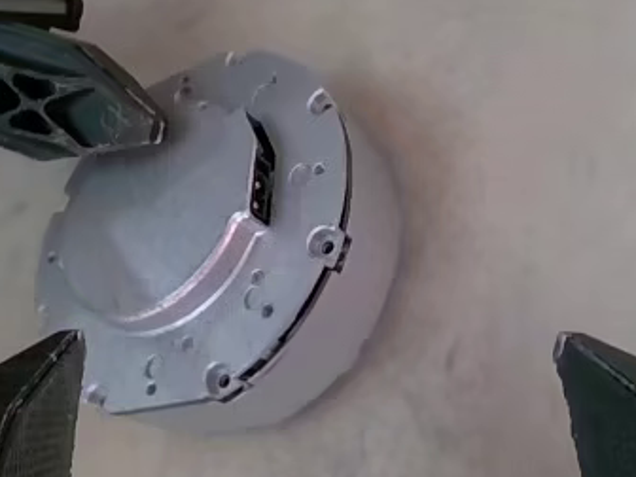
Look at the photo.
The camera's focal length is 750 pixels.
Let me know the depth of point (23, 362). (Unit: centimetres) Close to 8.4 centimetres.
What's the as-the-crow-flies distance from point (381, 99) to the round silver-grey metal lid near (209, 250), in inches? My estimate is 2.5 inches.
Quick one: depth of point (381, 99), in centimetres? It's roughly 18.5 centimetres from the lens.
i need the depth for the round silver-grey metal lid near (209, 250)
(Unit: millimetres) The round silver-grey metal lid near (209, 250) sits about 150 millimetres away.
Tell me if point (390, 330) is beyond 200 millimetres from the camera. No
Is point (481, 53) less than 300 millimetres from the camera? Yes
